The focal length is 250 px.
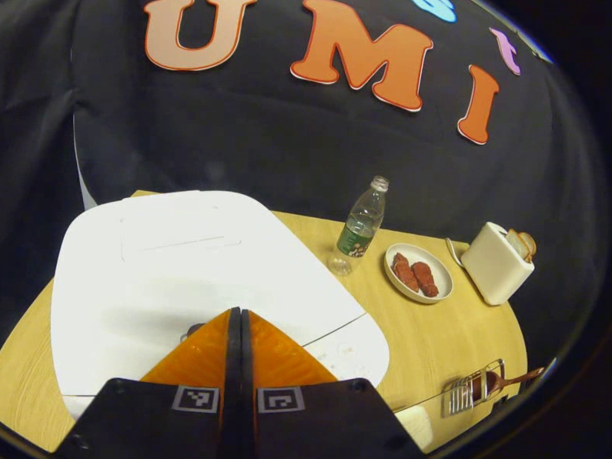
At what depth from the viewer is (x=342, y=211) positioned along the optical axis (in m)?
0.73

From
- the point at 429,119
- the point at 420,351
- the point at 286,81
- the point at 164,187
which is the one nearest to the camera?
the point at 420,351

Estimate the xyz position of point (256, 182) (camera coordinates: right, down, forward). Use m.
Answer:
(-0.134, -0.149, 0.660)

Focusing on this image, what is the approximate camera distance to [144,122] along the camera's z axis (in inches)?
20.81

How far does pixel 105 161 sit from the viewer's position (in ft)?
1.95

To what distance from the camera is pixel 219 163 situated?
0.62 meters

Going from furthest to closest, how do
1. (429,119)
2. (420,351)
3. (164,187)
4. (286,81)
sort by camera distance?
1. (164,187)
2. (429,119)
3. (286,81)
4. (420,351)

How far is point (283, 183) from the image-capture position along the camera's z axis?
665 mm

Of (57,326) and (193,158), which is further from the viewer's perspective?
(193,158)

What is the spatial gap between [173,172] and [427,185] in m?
0.77

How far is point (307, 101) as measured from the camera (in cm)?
52.6

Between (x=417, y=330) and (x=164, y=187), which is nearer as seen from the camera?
(x=417, y=330)

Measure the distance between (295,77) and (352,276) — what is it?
0.53 m

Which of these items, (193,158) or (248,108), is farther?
(193,158)

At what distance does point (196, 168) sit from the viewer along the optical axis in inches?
24.54

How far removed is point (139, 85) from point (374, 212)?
709mm

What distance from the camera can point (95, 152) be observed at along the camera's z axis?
562 mm

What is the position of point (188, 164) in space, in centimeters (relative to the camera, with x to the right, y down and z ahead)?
(-32.7, -21.2, 61.6)

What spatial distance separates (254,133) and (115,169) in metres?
0.52

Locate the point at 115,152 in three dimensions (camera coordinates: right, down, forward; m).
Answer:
(-0.604, -0.290, 0.587)

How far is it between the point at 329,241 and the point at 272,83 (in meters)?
0.46

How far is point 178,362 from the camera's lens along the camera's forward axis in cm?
8.2

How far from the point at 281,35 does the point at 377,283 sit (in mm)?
681
